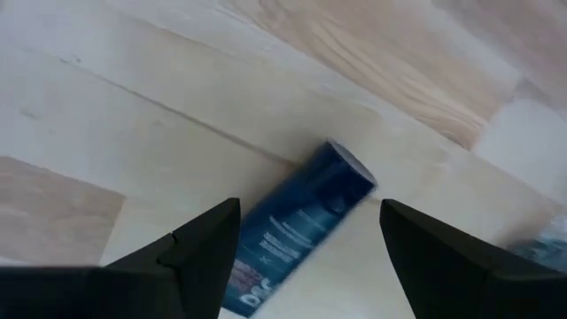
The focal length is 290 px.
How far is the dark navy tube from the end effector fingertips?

Something like 1.3 cm.

